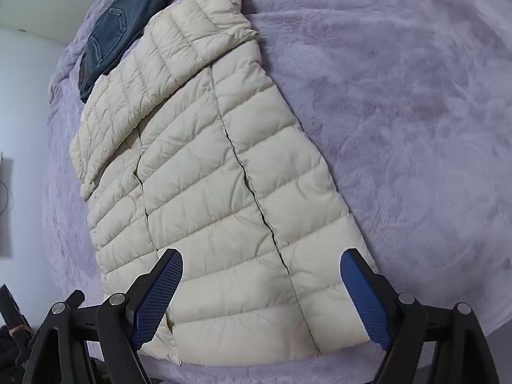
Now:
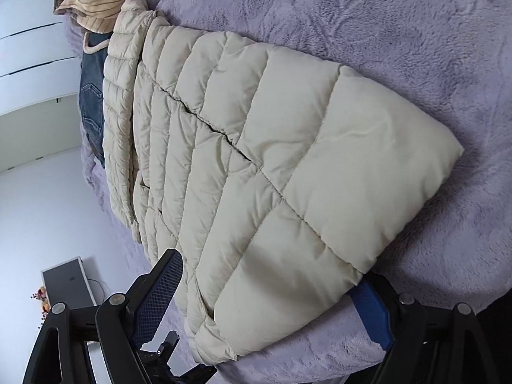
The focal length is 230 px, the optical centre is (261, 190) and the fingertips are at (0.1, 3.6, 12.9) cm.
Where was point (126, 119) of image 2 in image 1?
[154, 103]
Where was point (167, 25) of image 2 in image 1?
[260, 64]
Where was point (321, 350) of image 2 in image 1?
[256, 377]
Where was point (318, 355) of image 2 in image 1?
[251, 379]
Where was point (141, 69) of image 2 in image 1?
[205, 79]
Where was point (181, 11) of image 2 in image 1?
[280, 61]
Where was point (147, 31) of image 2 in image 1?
[236, 46]
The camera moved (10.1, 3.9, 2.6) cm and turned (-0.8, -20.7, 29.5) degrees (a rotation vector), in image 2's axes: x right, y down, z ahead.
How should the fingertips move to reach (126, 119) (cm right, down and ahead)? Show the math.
Match in image 1: (154, 103)
Lens distortion: too large to triangulate
Depth by eye: about 25.2 cm
Right of the camera: about -17.5 cm
Down from the camera: about -9.3 cm
From the fingertips = (right, down, depth) - fingertips = (-17.5, -9.3, 25.2) - (0.1, 3.6, 12.9) = (-17.6, -12.9, 12.3) cm
Would the fingertips close on that exact spot? no
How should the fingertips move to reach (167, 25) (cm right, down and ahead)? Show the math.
Match in image 1: (260, 64)
Lens distortion: too large to triangulate
Depth by eye: about 17.4 cm
Right of the camera: about -9.5 cm
Down from the camera: about -16.9 cm
From the fingertips = (right, down, depth) - fingertips = (-9.5, -16.9, 17.4) - (0.1, 3.6, 12.9) = (-9.6, -20.5, 4.5) cm
Would the fingertips close on that exact spot? no
